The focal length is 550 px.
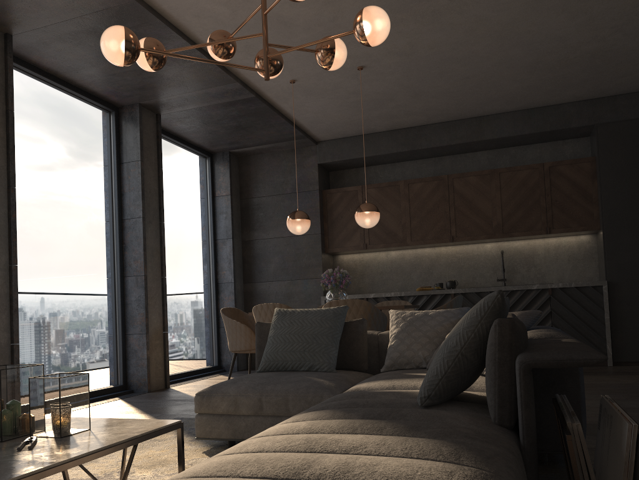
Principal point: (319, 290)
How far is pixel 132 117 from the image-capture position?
577 cm

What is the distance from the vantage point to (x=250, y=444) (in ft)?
5.13

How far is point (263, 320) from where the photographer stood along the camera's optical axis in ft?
15.2

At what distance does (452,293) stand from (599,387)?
7.57ft

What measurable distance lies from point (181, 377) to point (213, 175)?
9.23 ft

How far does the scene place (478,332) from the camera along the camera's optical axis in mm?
1938

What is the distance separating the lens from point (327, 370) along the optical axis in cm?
328

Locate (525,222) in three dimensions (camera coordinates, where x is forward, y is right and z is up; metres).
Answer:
(6.69, 2.50, 0.83)

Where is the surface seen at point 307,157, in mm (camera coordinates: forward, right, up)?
(7518, -166, 1809)

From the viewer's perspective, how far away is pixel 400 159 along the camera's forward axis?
24.4 ft

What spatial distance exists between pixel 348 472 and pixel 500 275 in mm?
6324

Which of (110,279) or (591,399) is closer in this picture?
(591,399)

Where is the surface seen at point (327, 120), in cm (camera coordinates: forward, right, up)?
(667, 9, 206)

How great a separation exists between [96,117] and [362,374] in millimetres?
4026

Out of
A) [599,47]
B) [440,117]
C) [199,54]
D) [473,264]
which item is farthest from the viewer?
[473,264]

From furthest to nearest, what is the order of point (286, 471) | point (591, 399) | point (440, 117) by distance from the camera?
point (440, 117) → point (591, 399) → point (286, 471)

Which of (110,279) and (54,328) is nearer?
(54,328)

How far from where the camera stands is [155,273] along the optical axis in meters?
5.90

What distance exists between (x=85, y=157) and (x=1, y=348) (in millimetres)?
2166

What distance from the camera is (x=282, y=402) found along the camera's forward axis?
2.85 meters

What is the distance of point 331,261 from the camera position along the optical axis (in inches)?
306

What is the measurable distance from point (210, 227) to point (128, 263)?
6.44ft

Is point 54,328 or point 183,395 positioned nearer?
point 54,328
